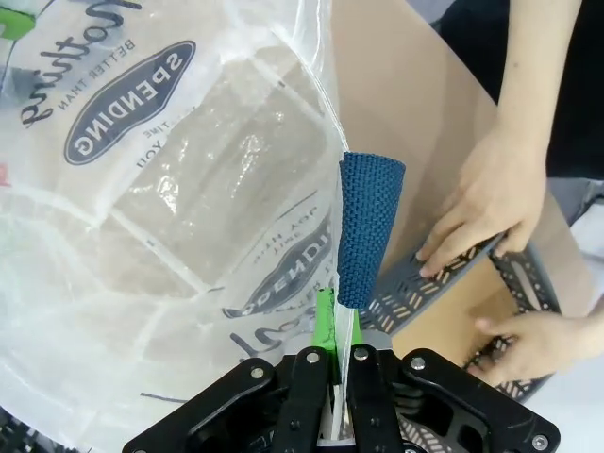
**Question:** How much farther into the scene does pixel <360, 246> lie than pixel <185, 424>?
**Answer:** 1.5 in

**Question:** Assess if pixel <311, 369> is at a larger distance from the camera than pixel <196, 439>.
**Answer:** yes

**Question:** Could you estimate how far pixel <456, 419> is from the camera?
**Answer:** 3.2 in

**Question:** How far away from the viewer does pixel <234, 408> sit?
**Answer:** 3.4 in

